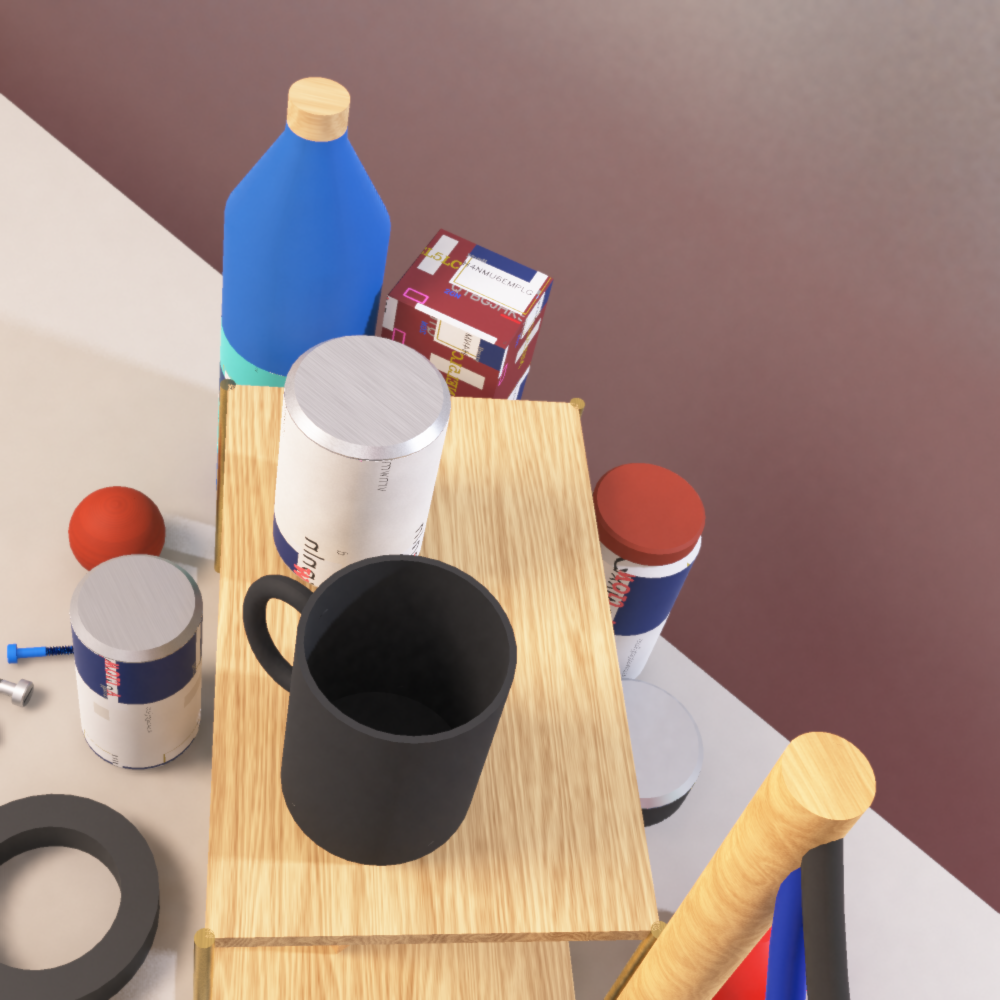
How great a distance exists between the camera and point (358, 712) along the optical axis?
25.73 inches

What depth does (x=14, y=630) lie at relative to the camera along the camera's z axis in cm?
84.5

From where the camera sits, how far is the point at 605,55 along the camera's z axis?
1104 millimetres

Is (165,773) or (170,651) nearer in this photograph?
(170,651)

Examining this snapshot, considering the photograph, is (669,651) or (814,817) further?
(669,651)

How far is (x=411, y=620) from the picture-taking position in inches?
24.22

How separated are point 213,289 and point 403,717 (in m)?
0.49

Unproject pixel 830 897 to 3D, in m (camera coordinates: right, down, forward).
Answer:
(0.099, 0.119, 0.431)

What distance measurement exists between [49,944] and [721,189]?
71.1 centimetres

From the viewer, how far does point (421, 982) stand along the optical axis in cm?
74.7

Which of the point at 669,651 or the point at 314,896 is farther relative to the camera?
the point at 669,651

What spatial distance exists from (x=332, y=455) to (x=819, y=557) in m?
0.71

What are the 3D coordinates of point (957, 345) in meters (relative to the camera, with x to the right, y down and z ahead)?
(0.327, -0.110, 1.025)

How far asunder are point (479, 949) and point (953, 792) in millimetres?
658

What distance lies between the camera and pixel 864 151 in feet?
3.26

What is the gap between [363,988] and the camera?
740mm

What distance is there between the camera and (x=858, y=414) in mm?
1121

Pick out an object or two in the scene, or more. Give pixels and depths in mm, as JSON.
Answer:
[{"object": "mug", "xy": [390, 678], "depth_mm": 653}, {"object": "ball", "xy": [115, 526], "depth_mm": 839}]
